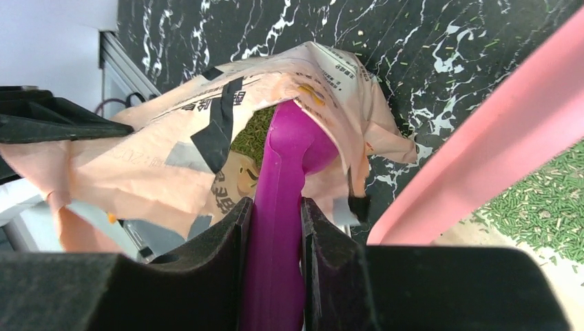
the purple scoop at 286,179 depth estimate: 5 inches
